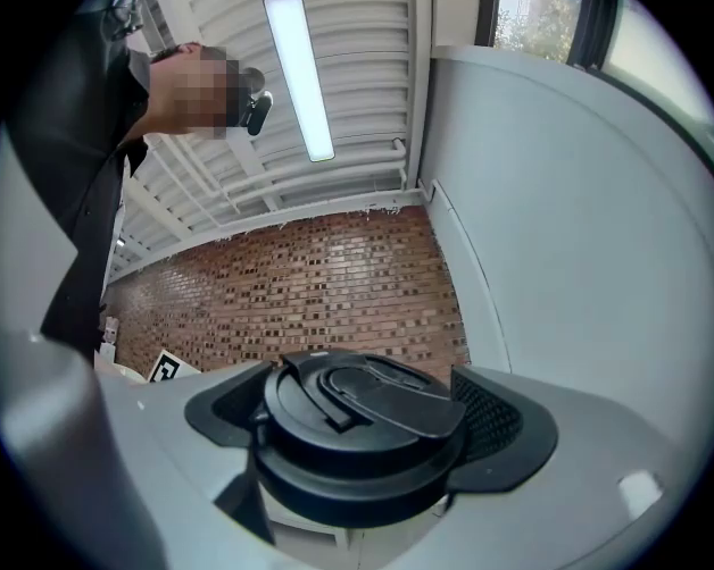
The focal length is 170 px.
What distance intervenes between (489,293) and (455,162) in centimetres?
85.4

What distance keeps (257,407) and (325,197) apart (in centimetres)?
222.8

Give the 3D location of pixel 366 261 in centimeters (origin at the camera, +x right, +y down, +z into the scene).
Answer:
(8.0, -19.3, 140.8)

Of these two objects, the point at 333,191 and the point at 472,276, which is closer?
the point at 472,276

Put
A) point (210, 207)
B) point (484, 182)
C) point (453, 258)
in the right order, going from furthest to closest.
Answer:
1. point (210, 207)
2. point (453, 258)
3. point (484, 182)

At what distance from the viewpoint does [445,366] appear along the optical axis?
1031mm

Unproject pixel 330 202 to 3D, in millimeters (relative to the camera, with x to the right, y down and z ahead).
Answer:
(-259, -792, 1553)

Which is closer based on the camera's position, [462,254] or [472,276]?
[472,276]

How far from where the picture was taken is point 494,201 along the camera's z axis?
64.9 centimetres

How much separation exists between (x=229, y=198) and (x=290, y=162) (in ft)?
2.445

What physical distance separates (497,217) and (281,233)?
1776mm

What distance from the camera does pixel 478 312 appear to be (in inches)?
36.11

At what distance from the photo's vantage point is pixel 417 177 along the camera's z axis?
1.590 meters

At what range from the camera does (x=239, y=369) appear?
0.075m

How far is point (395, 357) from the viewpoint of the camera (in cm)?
110.0

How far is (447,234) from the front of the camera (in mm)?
1219

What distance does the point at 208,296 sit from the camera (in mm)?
1470

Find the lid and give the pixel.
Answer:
(358, 422)
